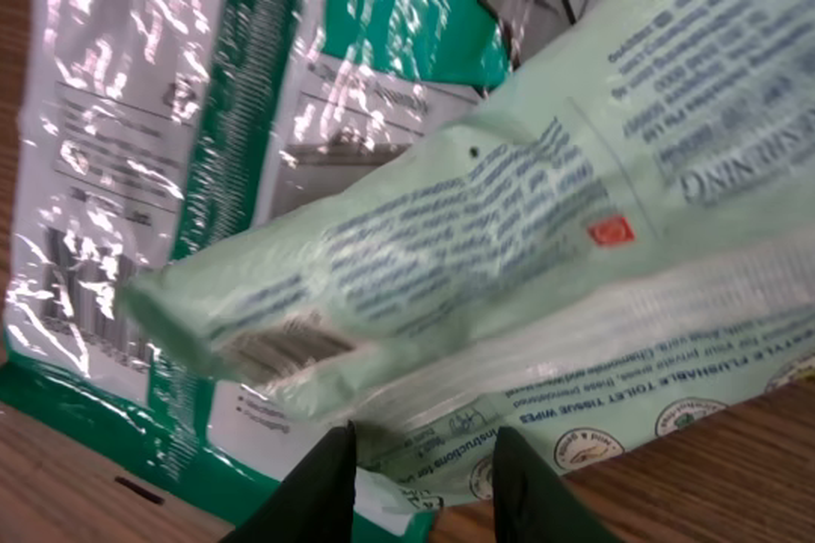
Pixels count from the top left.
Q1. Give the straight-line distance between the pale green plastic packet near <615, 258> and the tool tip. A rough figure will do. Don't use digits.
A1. five centimetres

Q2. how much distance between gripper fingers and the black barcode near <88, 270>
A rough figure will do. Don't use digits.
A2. ten centimetres

